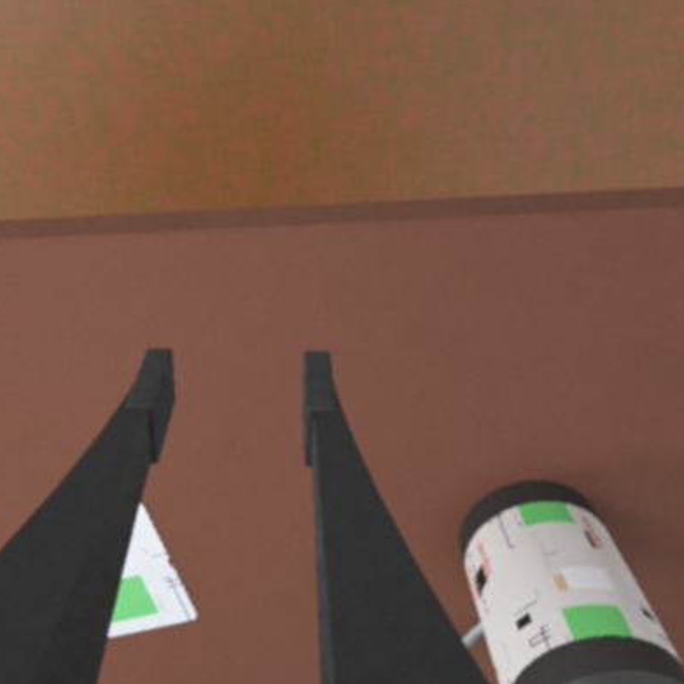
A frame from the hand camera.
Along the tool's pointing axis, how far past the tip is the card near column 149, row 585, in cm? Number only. 14.0
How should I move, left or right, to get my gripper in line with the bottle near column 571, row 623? right
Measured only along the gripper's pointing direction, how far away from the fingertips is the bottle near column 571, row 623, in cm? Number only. 6.3
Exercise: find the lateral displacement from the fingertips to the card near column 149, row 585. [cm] left 6.0
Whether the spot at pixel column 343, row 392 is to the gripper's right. Yes.
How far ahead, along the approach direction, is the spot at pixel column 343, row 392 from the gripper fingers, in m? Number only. 0.140
